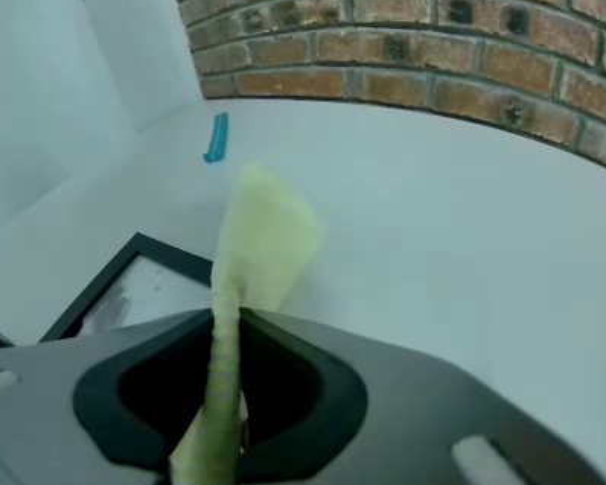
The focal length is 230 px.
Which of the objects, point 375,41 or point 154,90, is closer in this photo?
point 375,41

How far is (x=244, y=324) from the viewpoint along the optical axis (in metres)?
0.100

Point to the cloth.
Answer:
[262, 240]

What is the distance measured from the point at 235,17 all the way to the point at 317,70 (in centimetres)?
18.6

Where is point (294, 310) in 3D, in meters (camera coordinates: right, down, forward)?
(-0.004, 0.039, 0.133)

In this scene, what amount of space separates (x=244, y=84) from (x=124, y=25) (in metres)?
0.273

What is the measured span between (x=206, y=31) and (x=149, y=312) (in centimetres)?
51.2

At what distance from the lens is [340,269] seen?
15.0 cm

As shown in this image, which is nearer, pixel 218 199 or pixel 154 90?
pixel 218 199

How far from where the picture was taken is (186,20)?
0.295 metres

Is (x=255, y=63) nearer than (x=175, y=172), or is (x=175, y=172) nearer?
(x=175, y=172)

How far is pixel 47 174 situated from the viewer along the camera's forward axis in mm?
215

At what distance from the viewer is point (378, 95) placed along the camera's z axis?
321 millimetres

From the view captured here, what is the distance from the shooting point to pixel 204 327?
3.63 inches

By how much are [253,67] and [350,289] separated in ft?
1.392

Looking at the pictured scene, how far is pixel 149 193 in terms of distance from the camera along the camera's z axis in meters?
0.203

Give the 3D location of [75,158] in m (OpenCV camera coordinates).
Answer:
(-0.388, -0.136, 0.249)

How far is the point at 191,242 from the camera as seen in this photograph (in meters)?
0.161
